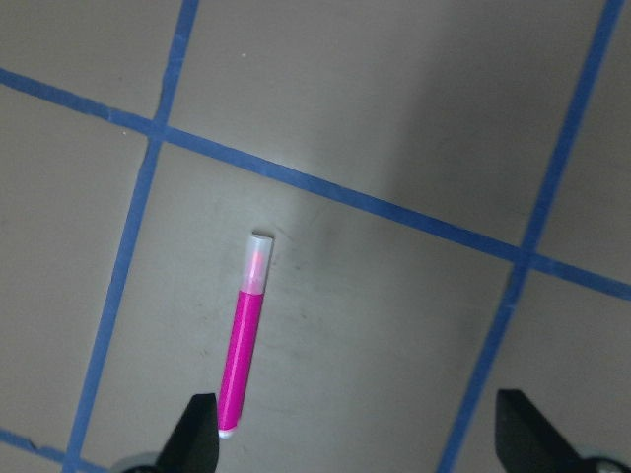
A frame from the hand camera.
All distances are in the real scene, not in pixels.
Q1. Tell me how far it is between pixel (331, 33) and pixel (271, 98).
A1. 5.3 cm

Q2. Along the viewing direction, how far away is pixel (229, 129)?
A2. 28.6 cm

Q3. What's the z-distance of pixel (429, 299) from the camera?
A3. 29.4 cm

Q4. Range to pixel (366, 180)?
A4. 28.6 cm

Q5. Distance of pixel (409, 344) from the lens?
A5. 29.9 cm

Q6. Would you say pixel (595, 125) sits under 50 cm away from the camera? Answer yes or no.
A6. yes

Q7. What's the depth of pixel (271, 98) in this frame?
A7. 28.2 cm

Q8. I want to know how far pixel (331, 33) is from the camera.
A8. 27.5 cm

